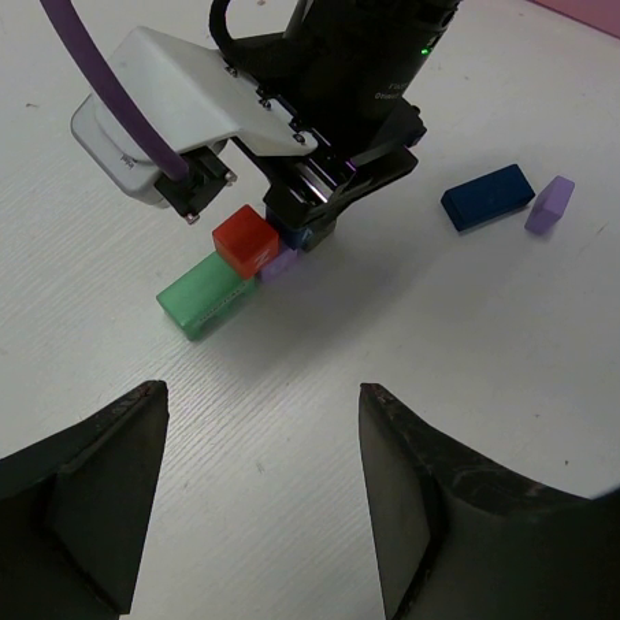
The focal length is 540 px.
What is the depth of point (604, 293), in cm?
38.2
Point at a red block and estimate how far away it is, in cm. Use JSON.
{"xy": [245, 240], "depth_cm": 32.7}
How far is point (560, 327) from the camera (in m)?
0.375
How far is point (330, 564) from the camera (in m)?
0.334
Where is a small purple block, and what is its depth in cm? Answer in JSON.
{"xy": [550, 205], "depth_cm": 36.7}
